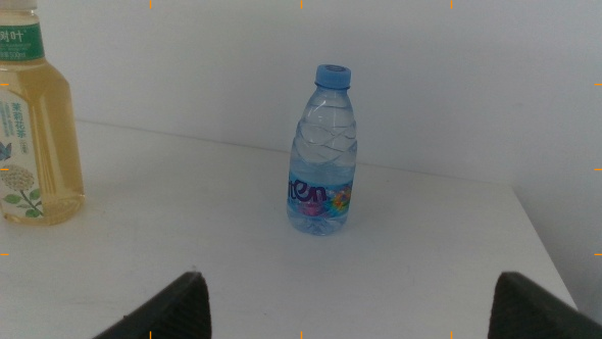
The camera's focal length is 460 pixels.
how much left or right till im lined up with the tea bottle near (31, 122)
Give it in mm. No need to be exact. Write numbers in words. Left: two hundred fifty millimetres.
